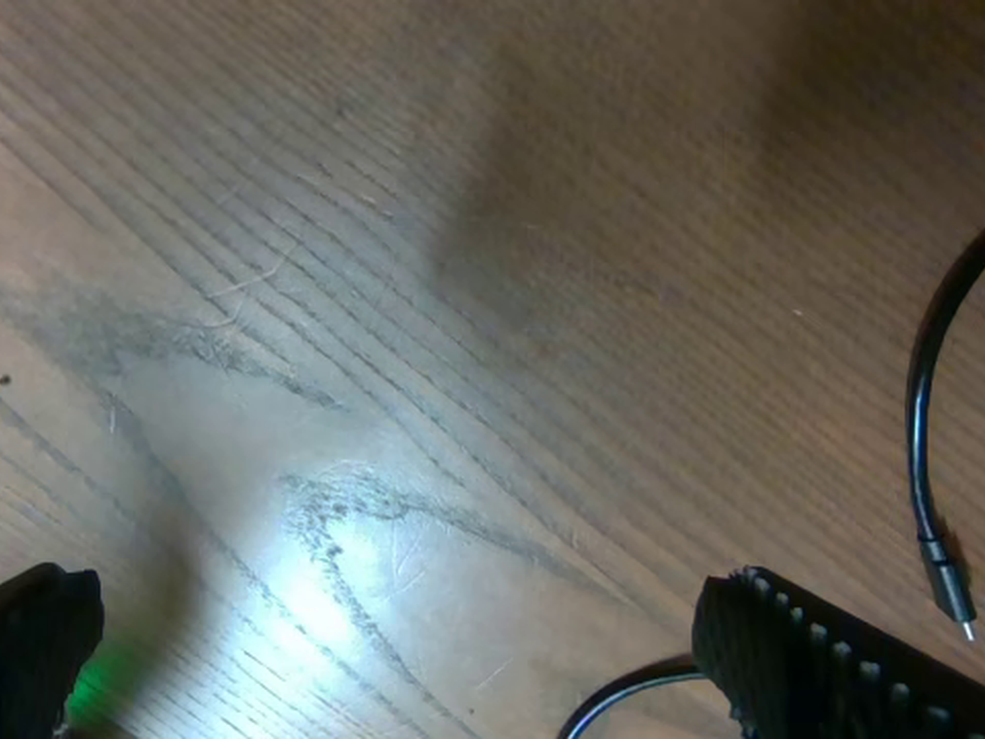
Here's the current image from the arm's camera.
How far does the arm still need to advance before the fingertips are even with the small plug? -> 7.4 cm.
Relative to the gripper, how far over to the left or right is the small plug? -> 15.7 cm right.
